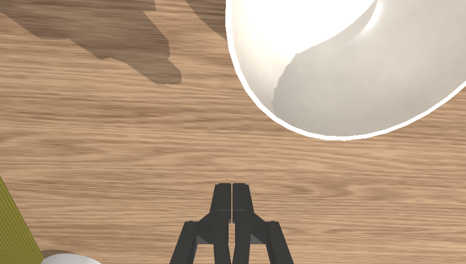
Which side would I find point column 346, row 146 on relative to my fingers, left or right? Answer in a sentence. From the hand's current position, point column 346, row 146 is to the right.
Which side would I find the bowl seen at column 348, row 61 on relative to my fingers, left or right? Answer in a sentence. From the hand's current position, the bowl seen at column 348, row 61 is to the right.
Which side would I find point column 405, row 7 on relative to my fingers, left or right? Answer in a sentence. From the hand's current position, point column 405, row 7 is to the right.
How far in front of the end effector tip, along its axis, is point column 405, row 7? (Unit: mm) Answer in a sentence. Looking down the gripper's axis, the fingertips are behind point column 405, row 7 by 65 millimeters.
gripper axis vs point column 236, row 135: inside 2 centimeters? Yes
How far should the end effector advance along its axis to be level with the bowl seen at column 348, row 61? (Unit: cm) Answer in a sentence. The forward offset of the bowl seen at column 348, row 61 from the gripper's fingertips along the approach axis is 6.7 centimeters.
